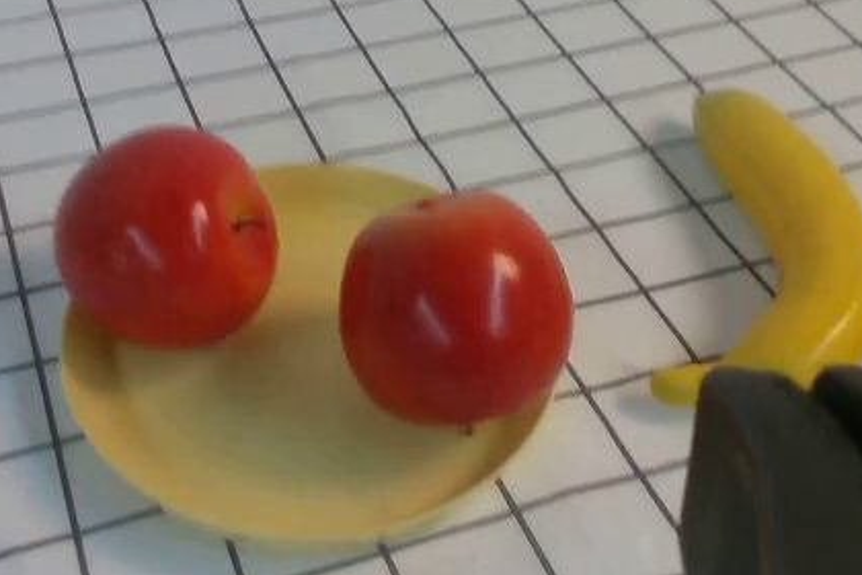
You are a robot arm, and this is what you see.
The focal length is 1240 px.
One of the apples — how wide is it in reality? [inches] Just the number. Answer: 3.1
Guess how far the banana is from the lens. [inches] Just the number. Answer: 18.3
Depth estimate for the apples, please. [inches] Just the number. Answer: 16.7
